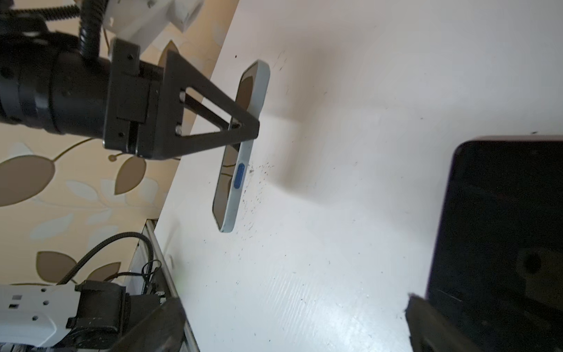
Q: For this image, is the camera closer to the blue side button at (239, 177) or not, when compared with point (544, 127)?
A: no
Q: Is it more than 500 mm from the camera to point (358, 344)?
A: no
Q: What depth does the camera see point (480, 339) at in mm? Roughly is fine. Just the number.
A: 135
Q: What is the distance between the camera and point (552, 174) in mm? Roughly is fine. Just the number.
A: 130
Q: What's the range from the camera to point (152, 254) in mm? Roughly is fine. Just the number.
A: 531
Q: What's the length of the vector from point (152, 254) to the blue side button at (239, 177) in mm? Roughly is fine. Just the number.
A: 427
